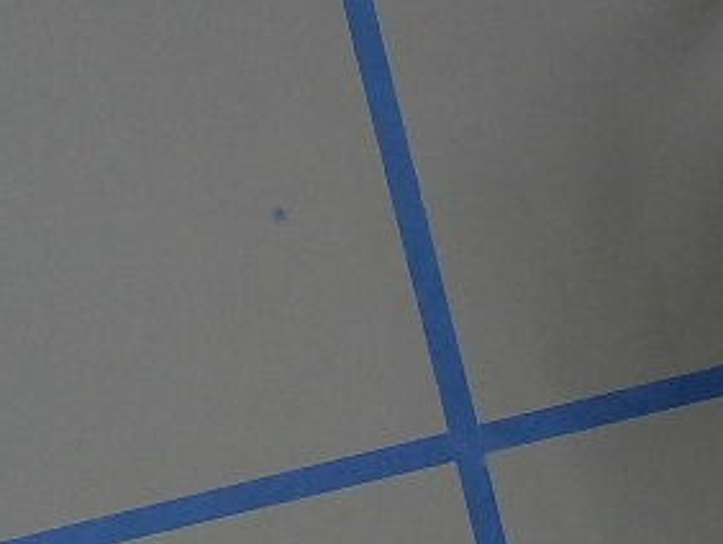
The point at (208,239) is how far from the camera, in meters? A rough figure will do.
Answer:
0.42
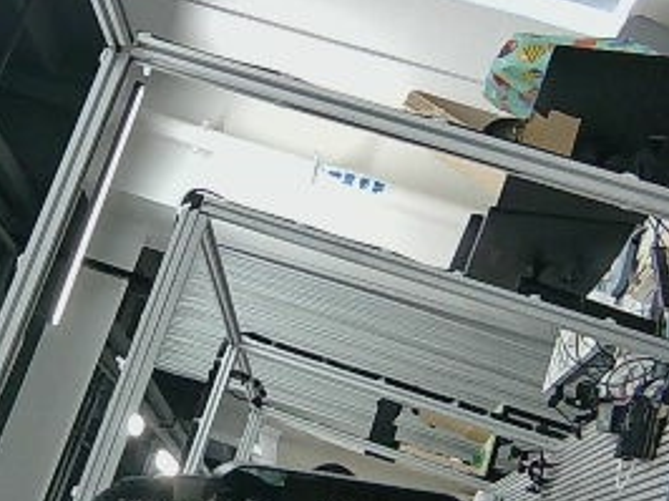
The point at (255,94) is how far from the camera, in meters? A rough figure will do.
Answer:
1.45
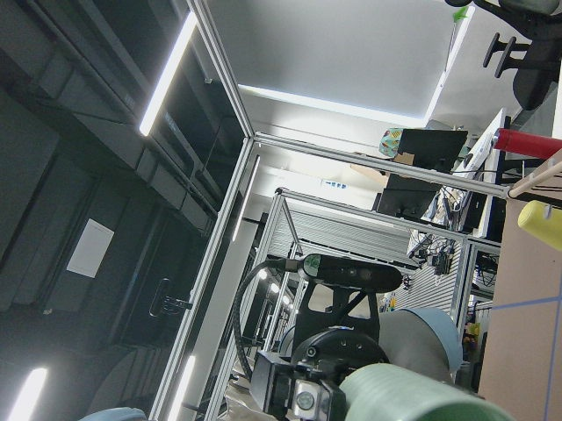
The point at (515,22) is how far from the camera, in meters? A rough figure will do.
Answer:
2.26
